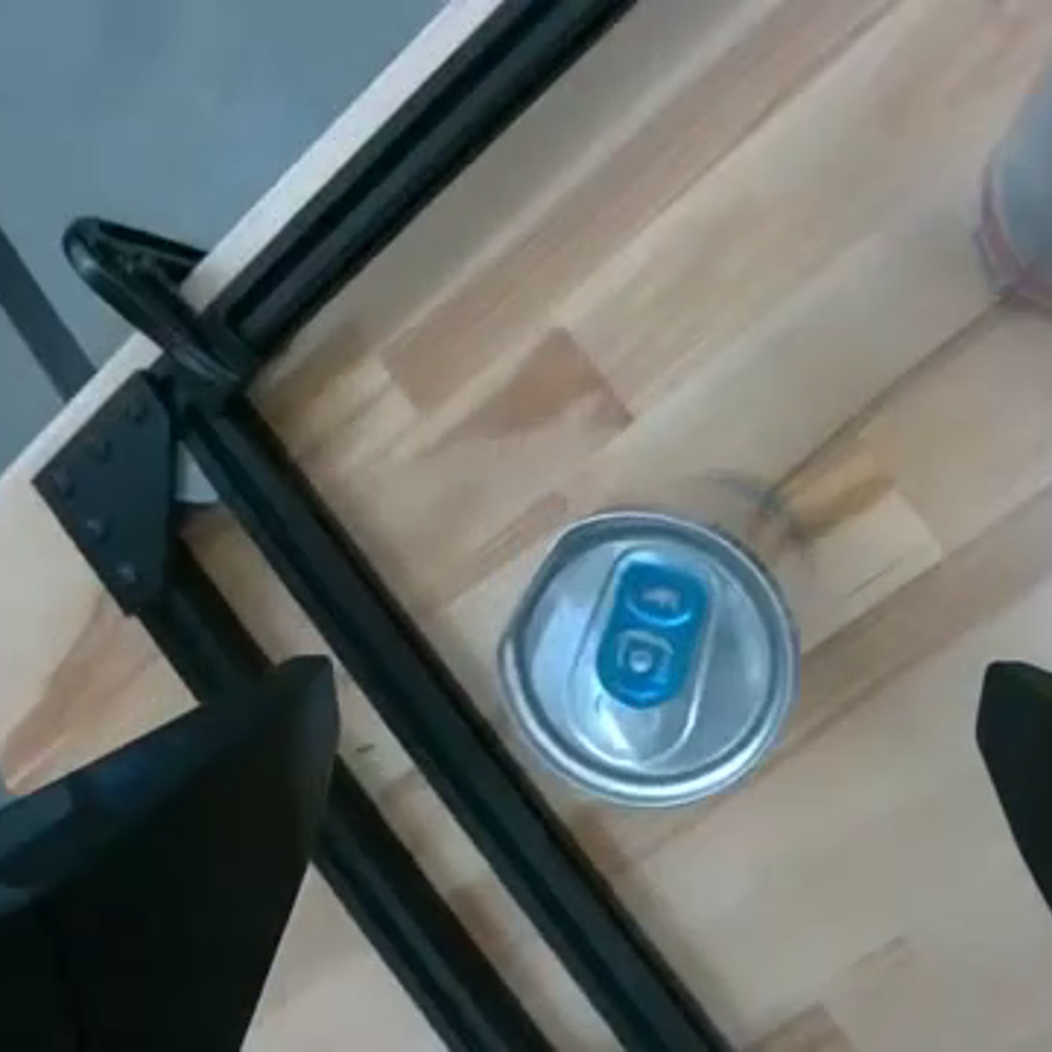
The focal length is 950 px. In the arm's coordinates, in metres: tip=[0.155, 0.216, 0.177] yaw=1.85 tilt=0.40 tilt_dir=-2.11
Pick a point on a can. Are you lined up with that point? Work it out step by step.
Can: pixel (647, 658)
Spot straight below the gripper: (724, 630)
Offset right in the picture: about -0.012 m
Offset up in the picture: about -0.005 m
Picture right, in the arm's axes = (cos(yaw), sin(yaw)) = (cos(1.85), sin(1.85)) = (-0.276, 0.961)
Picture up, in the arm's axes = (-sin(yaw), cos(yaw)) = (-0.961, -0.276)
Move = offset right * picture right + offset up * picture up = -0.012 * (-0.276, 0.961) + (-0.005) * (-0.961, -0.276) = (0.008, -0.010) m
New position = tip + move = (0.155, 0.216) + (0.008, -0.010) = (0.163, 0.206) m
Length of the move = sqrt(0.008^2 + (-0.010)^2) = 0.013 m
Lined up (within 0.02 m)? 0.013 < 0.02, so yes
